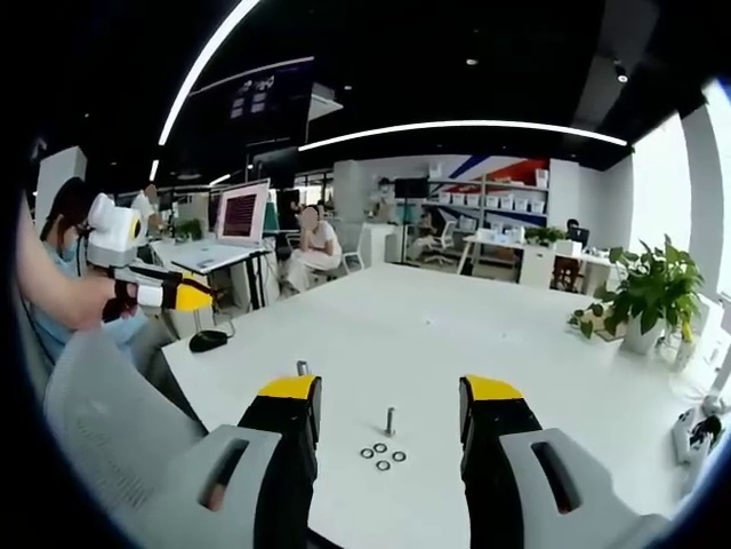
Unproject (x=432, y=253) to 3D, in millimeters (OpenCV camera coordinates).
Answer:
(953, -367, 4590)

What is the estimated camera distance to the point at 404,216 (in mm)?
4042

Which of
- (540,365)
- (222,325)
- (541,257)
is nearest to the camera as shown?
(540,365)

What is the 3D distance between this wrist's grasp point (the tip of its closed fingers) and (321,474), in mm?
239

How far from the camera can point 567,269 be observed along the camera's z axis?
106.93 inches

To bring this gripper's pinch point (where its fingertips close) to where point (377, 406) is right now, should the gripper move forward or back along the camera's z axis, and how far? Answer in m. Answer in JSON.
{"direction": "forward", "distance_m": 0.228}

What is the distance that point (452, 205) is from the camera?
493.2 centimetres

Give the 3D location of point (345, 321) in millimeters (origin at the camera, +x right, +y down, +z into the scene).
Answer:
(-104, 138, 660)

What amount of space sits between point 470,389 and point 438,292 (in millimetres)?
863

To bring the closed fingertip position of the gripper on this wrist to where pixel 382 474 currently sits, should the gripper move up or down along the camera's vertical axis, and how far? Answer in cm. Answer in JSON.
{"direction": "down", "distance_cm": 20.0}

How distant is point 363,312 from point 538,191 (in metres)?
4.821

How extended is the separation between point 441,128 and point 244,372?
5661 millimetres

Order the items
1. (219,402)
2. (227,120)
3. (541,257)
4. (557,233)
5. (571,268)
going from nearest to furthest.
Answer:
(219,402), (227,120), (541,257), (557,233), (571,268)

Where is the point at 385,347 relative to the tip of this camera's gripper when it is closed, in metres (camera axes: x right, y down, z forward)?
(-0.005, 0.118, 0.416)

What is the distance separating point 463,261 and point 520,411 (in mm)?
3200

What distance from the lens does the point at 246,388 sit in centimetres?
36.1

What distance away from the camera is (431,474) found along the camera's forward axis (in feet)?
0.739

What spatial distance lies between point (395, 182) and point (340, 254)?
216.0 cm

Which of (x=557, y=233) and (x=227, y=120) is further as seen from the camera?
(x=557, y=233)

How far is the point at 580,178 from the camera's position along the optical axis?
3346mm

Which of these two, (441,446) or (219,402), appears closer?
(441,446)

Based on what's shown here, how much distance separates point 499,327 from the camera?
0.631 metres

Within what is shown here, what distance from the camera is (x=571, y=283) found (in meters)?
2.761

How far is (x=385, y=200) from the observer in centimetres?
486.9

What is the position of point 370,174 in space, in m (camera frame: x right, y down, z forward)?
(-0.304, -2.451, 5.712)

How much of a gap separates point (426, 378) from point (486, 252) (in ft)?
14.851

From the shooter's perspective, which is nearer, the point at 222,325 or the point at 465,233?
the point at 222,325
